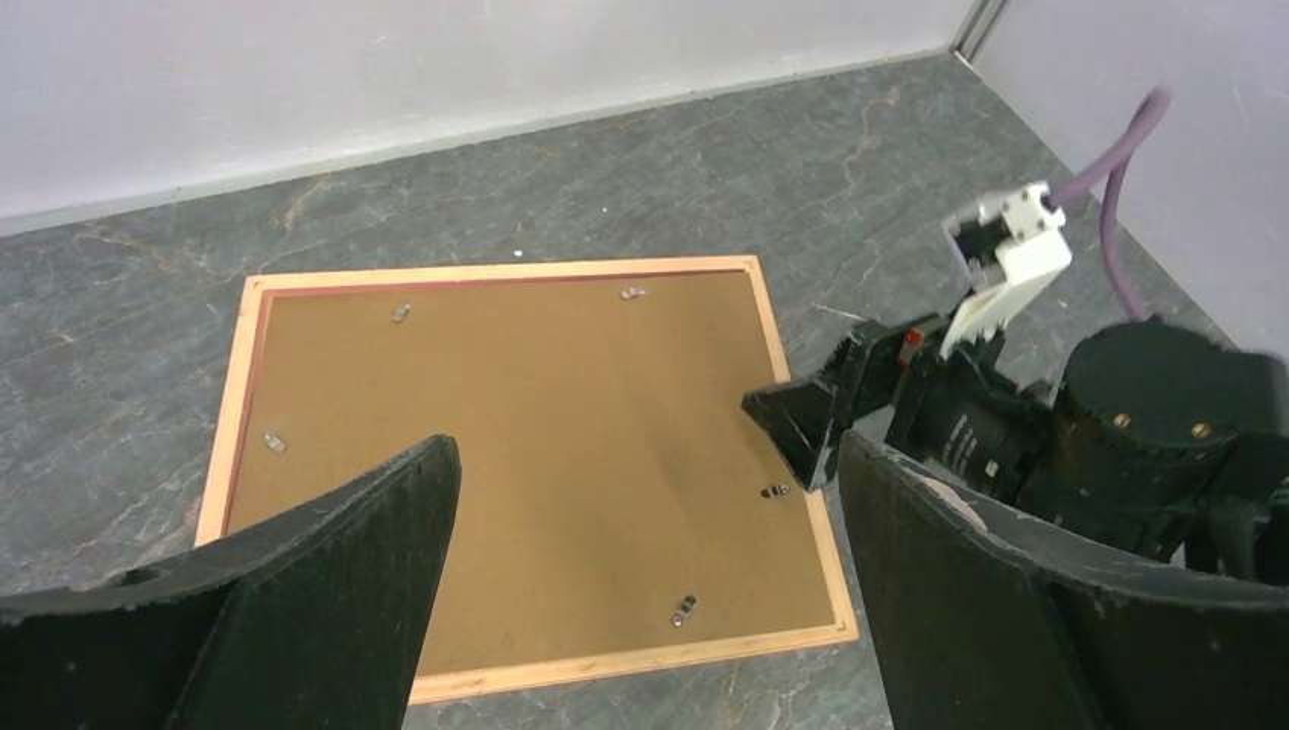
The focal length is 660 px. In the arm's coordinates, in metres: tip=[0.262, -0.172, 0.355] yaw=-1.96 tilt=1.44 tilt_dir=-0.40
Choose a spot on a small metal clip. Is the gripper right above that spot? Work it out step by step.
Small metal clip: pixel (686, 604)
Going straight down, the gripper lands at: (592, 664)
Gap right in the picture ≈ 0.063 m
Gap up in the picture ≈ 0.039 m
Picture right, in the arm's axes = (cos(yaw), sin(yaw)) = (cos(-1.96), sin(-1.96)) = (-0.379, -0.925)
Picture up, in the arm's axes = (-sin(yaw), cos(yaw)) = (0.925, -0.379)
Move = gap right * picture right + gap up * picture up = 0.063 * (-0.379, -0.925) + 0.039 * (0.925, -0.379) = (0.012, -0.073) m
Goal = tip + move = (0.262, -0.172) + (0.012, -0.073) = (0.274, -0.245) m
Distance to move = sqrt(0.012^2 + (-0.073)^2) = 0.074 m
Lined up (within 0.02 m)? 0.074 >= 0.02, so no
